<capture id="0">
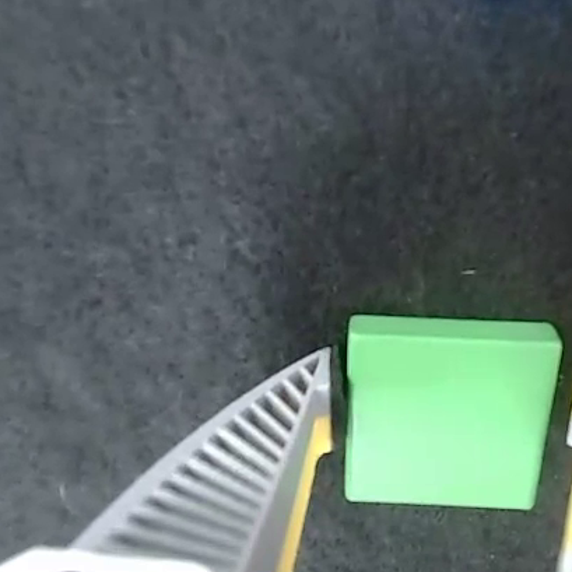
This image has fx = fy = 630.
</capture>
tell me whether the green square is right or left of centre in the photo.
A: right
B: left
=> A
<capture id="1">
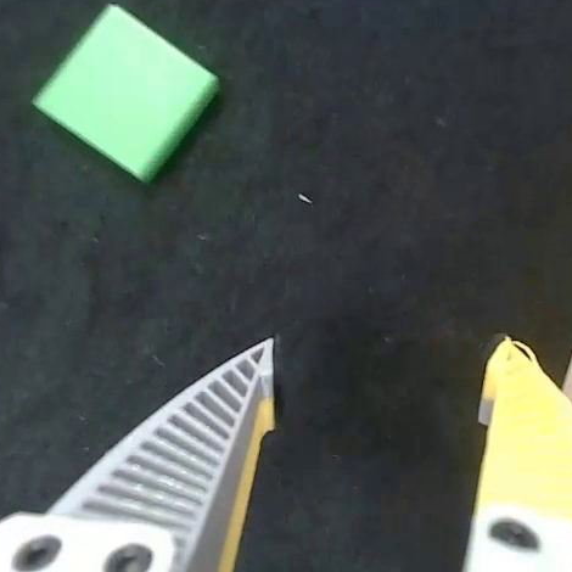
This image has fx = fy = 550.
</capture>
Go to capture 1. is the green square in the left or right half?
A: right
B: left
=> B
